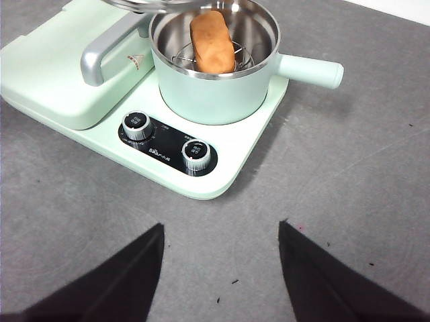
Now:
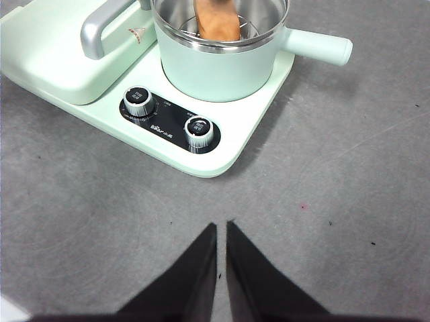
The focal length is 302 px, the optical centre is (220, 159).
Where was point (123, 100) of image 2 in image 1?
[121, 124]
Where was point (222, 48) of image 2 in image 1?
[218, 75]
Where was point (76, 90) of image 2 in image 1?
[76, 116]
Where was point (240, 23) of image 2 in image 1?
[235, 49]
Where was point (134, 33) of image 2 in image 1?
[133, 60]
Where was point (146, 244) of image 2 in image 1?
hidden
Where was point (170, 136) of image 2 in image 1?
[168, 159]
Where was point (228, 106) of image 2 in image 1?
[224, 129]
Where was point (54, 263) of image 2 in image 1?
[52, 289]
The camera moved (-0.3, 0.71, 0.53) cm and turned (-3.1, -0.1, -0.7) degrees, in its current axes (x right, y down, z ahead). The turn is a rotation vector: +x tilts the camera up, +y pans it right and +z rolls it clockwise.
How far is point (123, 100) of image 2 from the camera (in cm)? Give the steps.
In image 1: (121, 124)
Lens distortion: small
Corrected for the turn = (121, 124) rotated by (3.1, 0.1, 0.7) degrees = (121, 106)
Disparity in y = 106 - 100 = 6 px, too small to triangulate
Estimated depth ≈ 37.5 cm
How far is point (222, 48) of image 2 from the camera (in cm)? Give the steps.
In image 1: (218, 75)
Lens distortion: small
Corrected for the turn = (218, 75) rotated by (3.1, 0.1, 0.7) degrees = (220, 57)
Disparity in y = 57 - 48 = 9 px, too small to triangulate
Estimated depth ≈ 31.4 cm
